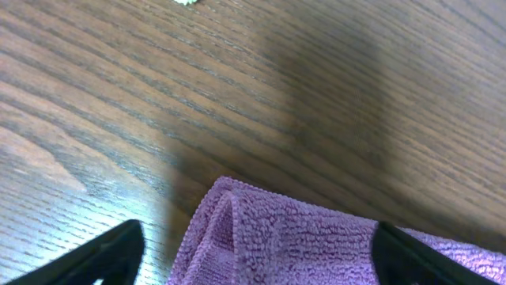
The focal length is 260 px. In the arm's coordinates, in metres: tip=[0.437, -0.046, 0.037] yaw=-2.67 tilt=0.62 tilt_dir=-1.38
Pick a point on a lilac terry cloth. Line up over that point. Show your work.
Lilac terry cloth: pixel (303, 249)
Where the gripper would land: (246, 227)
Offset right in the picture ~ 0.029 m
Offset up in the picture ~ -0.012 m
Picture right, in the arm's axes = (cos(yaw), sin(yaw)) = (cos(-2.67), sin(-2.67)) = (-0.891, -0.454)
Picture up, in the arm's axes = (-sin(yaw), cos(yaw)) = (0.454, -0.891)
Move = offset right * picture right + offset up * picture up = 0.029 * (-0.891, -0.454) + (-0.012) * (0.454, -0.891) = (-0.031, -0.002) m
Goal = tip + move = (0.437, -0.046) + (-0.031, -0.002) = (0.406, -0.048) m
Length of the move = sqrt((-0.031)**2 + (-0.002)**2) = 0.031 m
Lined up before the move (within 0.02 m)? 0.031 >= 0.02, so no
